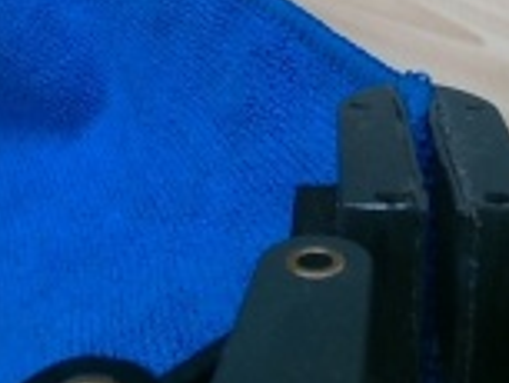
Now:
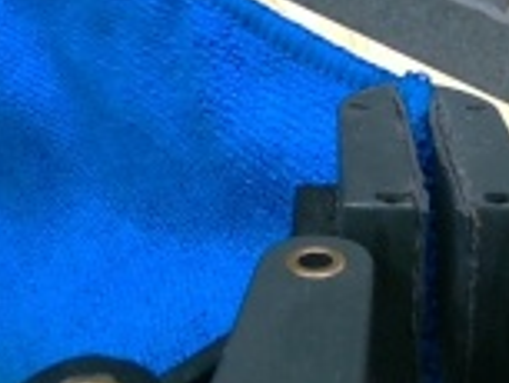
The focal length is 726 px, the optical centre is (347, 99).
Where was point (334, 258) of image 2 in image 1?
on the gripper
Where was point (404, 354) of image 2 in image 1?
on the gripper
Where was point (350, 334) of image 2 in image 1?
on the gripper
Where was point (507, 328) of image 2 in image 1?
on the gripper
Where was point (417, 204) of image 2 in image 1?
on the gripper
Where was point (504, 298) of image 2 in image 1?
on the gripper
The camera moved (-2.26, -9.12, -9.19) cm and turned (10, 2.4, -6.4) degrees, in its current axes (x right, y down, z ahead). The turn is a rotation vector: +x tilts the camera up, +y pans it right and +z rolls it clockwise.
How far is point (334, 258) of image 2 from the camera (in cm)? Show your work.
Same point in image 1: it moves with the camera, so can't triangulate
Depth by eye ~ 7.0 cm
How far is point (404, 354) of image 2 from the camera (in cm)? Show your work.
Same point in image 1: it moves with the camera, so can't triangulate
Depth by eye ~ 7.7 cm
